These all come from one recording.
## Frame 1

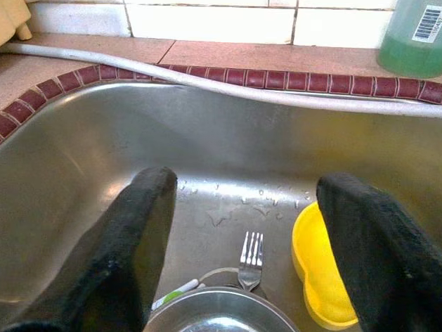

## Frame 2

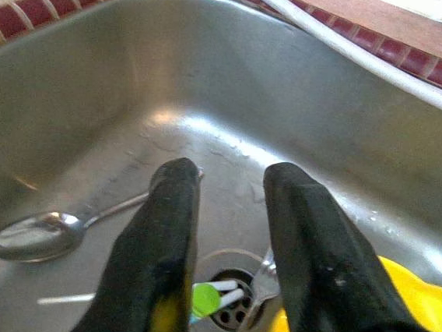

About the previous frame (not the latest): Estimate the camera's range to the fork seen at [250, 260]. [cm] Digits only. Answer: 30.3
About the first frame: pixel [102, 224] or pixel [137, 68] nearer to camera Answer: pixel [102, 224]
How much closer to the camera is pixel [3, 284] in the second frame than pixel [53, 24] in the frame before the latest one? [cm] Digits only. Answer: 10.2
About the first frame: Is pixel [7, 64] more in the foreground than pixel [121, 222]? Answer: nope
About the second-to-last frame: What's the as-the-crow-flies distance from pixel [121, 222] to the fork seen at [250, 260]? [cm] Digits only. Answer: 26.2
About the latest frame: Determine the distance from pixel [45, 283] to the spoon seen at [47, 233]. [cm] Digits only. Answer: 3.9
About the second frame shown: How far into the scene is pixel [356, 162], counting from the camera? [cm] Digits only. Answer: 27.2
